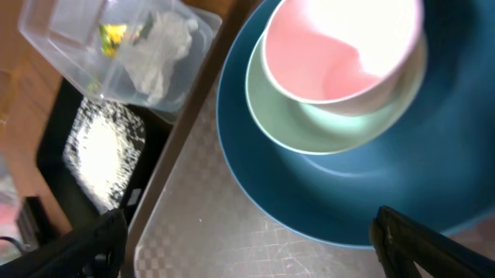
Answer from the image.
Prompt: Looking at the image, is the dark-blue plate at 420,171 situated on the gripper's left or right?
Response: Right.

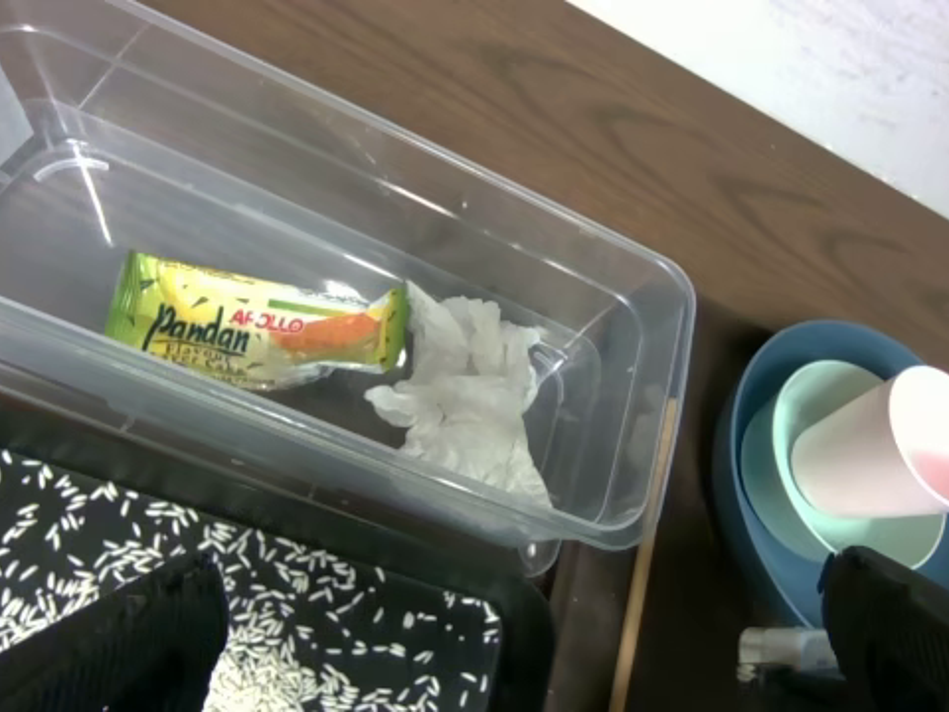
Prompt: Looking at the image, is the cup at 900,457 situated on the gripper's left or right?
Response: Right.

